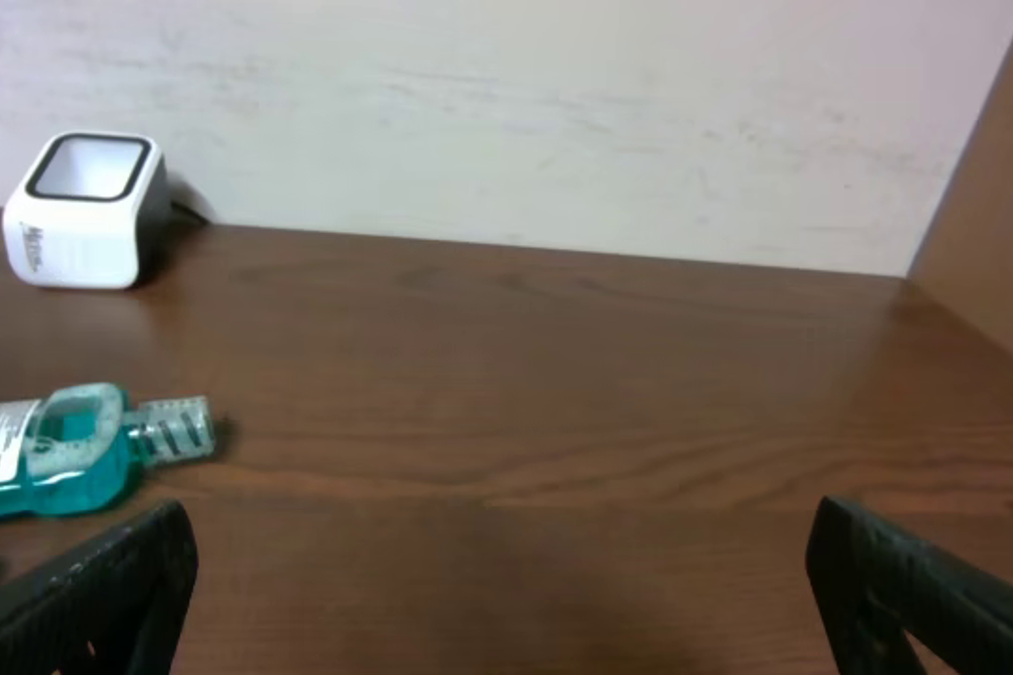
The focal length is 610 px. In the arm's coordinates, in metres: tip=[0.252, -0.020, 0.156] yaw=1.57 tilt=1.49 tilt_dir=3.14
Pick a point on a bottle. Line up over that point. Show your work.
Bottle: at (45, 458)
Where the gripper would land: below the picture
Gap right in the picture ≈ -0.186 m
Gap up in the picture ≈ 0.134 m
Picture right, in the arm's axes = (cos(yaw), sin(yaw)) = (cos(1.57), sin(1.57)) = (0.001, 1.000)
Picture up, in the arm's axes = (-sin(yaw), cos(yaw)) = (-1.000, 0.001)
Move = gap right × picture right + gap up × picture up = -0.186 × (0.001, 1.000) + 0.134 × (-1.000, 0.001) = (-0.134, -0.186) m
Goal = tip + move = (0.252, -0.020) + (-0.134, -0.186) = (0.118, -0.206) m
Length of the move = √((-0.134)² + (-0.186)²) = 0.229 m
Lined up before moving (within 0.02 m)? 0.229 ≥ 0.02, so no
